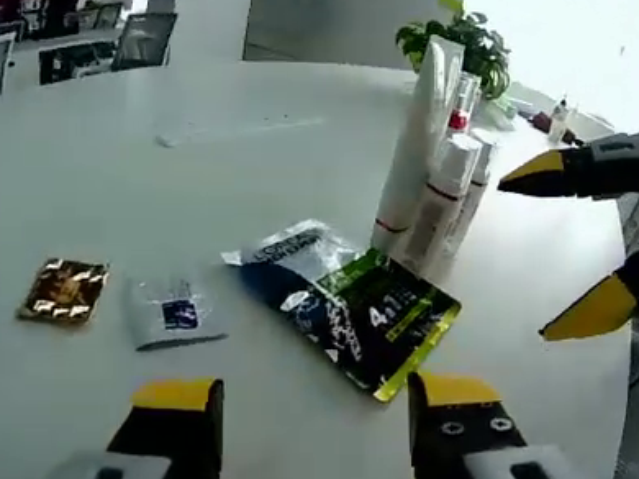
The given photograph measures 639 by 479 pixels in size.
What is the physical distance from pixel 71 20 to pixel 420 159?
3790 millimetres

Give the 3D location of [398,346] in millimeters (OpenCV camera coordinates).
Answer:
(53, 72, 221)

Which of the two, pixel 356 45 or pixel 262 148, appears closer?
pixel 262 148

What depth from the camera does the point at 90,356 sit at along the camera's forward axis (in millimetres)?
170

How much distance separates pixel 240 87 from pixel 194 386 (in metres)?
0.743

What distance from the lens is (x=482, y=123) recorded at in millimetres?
908

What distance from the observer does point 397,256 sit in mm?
288

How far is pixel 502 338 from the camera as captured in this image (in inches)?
9.51

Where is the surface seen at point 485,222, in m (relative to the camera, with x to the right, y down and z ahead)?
(0.205, -0.019, 0.394)

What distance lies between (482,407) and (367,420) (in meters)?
0.116

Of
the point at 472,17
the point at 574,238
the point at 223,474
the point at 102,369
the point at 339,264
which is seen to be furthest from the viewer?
the point at 472,17

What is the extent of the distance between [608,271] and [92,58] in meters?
3.159

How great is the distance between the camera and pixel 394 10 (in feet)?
7.462

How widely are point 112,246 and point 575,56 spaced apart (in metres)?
2.594

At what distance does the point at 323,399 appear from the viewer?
185 mm

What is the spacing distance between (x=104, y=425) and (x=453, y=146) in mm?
283

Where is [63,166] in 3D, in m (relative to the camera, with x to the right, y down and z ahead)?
(-0.312, -0.083, 0.330)

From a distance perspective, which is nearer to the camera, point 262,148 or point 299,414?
point 299,414

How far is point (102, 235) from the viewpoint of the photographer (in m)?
0.256

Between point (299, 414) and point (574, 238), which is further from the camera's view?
point (574, 238)

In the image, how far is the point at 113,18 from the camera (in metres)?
2.461

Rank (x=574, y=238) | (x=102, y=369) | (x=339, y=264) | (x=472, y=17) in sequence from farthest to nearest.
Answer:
(x=472, y=17) > (x=574, y=238) > (x=339, y=264) > (x=102, y=369)

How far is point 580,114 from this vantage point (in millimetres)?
1666
